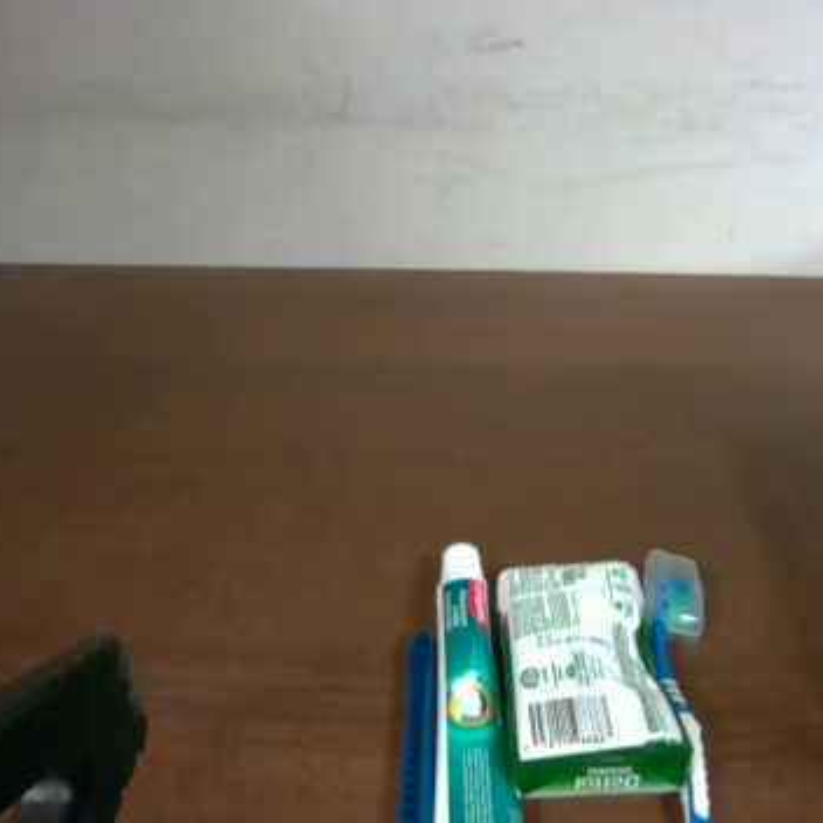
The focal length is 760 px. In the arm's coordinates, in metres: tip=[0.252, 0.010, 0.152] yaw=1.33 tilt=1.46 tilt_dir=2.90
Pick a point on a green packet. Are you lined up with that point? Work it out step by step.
Green packet: pixel (597, 742)
Spot straight below the gripper: below the picture
Offset right in the picture: about 0.029 m
Offset up in the picture: about 0.080 m
Picture right, in the arm's axes = (cos(yaw), sin(yaw)) = (cos(1.33), sin(1.33)) = (0.238, 0.971)
Picture up, in the arm's axes = (-sin(yaw), cos(yaw)) = (-0.971, 0.238)
Move = offset right * picture right + offset up * picture up = 0.029 * (0.238, 0.971) + 0.080 * (-0.971, 0.238) = (-0.071, 0.047) m
Goal = tip + move = (0.252, 0.010) + (-0.071, 0.047) = (0.181, 0.057) m
Distance to move = sqrt((-0.071)^2 + 0.047^2) = 0.085 m
Lined up (within 0.02 m)? 0.085 >= 0.02, so no
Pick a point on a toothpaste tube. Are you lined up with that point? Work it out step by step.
Toothpaste tube: pixel (464, 646)
Spot straight below the gripper: below the picture
Offset right in the picture: about -0.015 m
Offset up in the picture: about 0.125 m
Picture right, in the arm's axes = (cos(yaw), sin(yaw)) = (cos(1.33), sin(1.33)) = (0.238, 0.971)
Picture up, in the arm's axes = (-sin(yaw), cos(yaw)) = (-0.971, 0.238)
Move = offset right * picture right + offset up * picture up = -0.015 * (0.238, 0.971) + 0.125 * (-0.971, 0.238) = (-0.125, 0.015) m
Goal = tip + move = (0.252, 0.010) + (-0.125, 0.015) = (0.127, 0.025) m
Distance to move = sqrt((-0.125)^2 + 0.015^2) = 0.126 m
Lined up (within 0.02 m)? 0.126 >= 0.02, so no
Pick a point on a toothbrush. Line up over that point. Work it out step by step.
Toothbrush: pixel (697, 789)
Spot straight below the gripper: below the picture
Offset right in the picture: about 0.062 m
Offset up in the picture: about 0.076 m
Picture right, in the arm's axes = (cos(yaw), sin(yaw)) = (cos(1.33), sin(1.33)) = (0.238, 0.971)
Picture up, in the arm's axes = (-sin(yaw), cos(yaw)) = (-0.971, 0.238)
Move = offset right * picture right + offset up * picture up = 0.062 * (0.238, 0.971) + 0.076 * (-0.971, 0.238) = (-0.059, 0.078) m
Goal = tip + move = (0.252, 0.010) + (-0.059, 0.078) = (0.193, 0.088) m
Distance to move = sqrt((-0.059)^2 + 0.078^2) = 0.098 m
Lined up already (within 0.02 m)? 0.098 >= 0.02, so no
